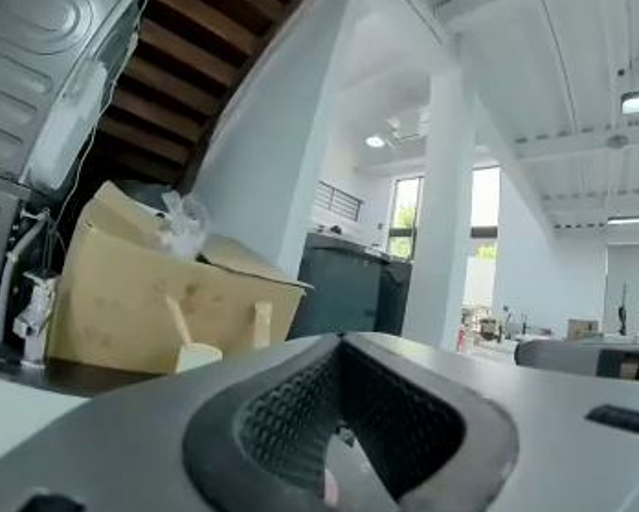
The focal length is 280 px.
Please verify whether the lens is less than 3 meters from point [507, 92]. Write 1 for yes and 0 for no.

1

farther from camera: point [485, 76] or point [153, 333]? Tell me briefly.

I'd go with point [485, 76].

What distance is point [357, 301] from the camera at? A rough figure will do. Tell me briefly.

1.4 meters or so.

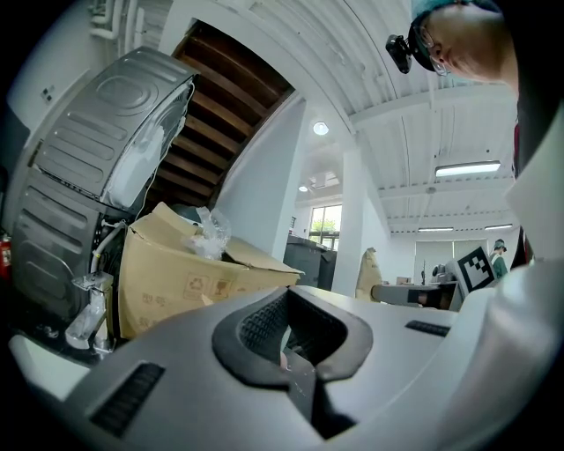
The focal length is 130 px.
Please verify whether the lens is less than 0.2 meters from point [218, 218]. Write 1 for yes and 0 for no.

0

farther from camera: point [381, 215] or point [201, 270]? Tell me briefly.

I'd go with point [381, 215].

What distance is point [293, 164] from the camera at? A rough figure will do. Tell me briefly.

0.9 meters or so.

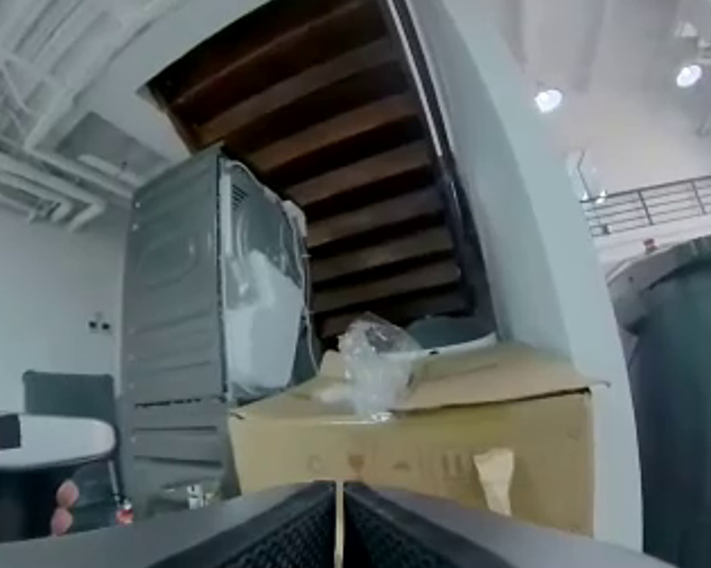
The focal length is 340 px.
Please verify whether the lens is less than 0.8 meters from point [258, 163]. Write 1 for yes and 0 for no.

0

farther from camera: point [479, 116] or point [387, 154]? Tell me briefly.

I'd go with point [387, 154].

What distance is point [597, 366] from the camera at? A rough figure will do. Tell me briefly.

0.5 meters or so.

